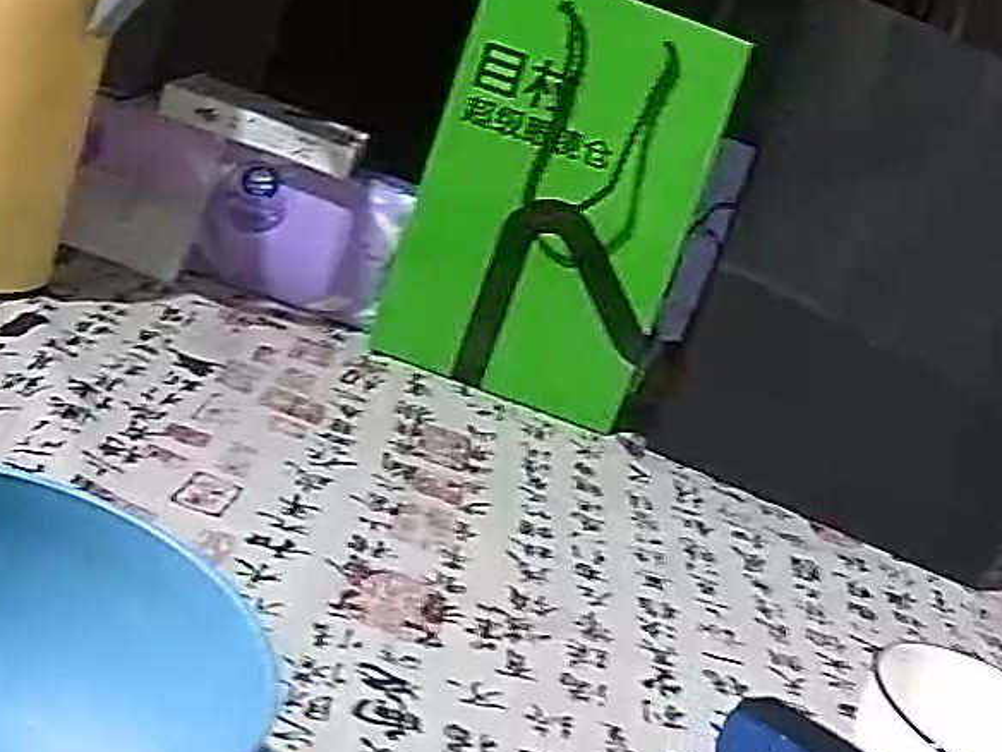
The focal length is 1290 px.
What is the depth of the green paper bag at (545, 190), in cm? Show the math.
Physical size ≈ 17.6 cm
Edges: (431, 150), (687, 240)
Apparent size = √((687 - 431)² + (240 - 150)²) = 271 px
Distance from the camera = focal length · physical size / apparent size = 1290 · 17.6 / 271 = 83.8 cm
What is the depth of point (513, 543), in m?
0.627
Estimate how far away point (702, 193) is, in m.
0.791
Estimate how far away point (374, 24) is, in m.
4.746
